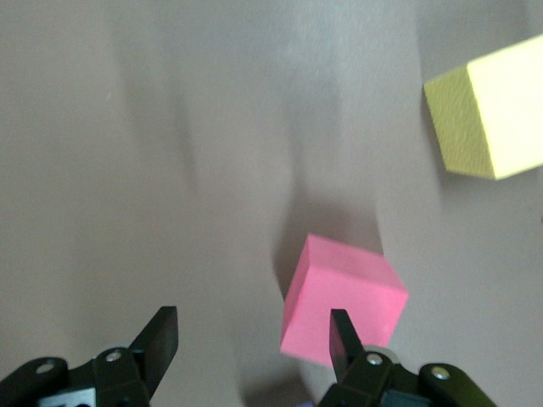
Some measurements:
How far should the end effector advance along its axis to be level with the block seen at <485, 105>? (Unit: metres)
Roughly 0.010 m.

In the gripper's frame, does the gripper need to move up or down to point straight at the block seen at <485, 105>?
Up.

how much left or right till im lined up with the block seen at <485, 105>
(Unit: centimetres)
Right: 11.7 cm.

